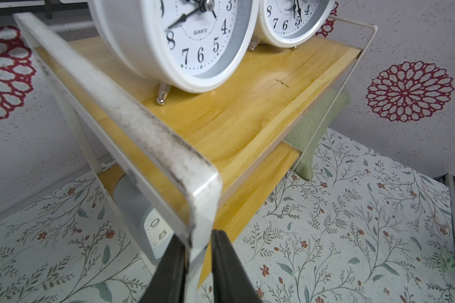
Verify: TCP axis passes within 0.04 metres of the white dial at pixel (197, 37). no
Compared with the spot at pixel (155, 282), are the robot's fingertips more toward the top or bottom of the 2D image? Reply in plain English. The robot's fingertips are nearer the top of the 2D image than the spot at pixel (155, 282).
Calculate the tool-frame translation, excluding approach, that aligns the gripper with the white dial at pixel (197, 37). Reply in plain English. The gripper should go 0.004 metres left and 0.087 metres up.
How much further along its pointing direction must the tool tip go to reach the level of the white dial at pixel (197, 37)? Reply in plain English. Close to 0.057 metres.
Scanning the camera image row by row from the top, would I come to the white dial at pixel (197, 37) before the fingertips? Yes.
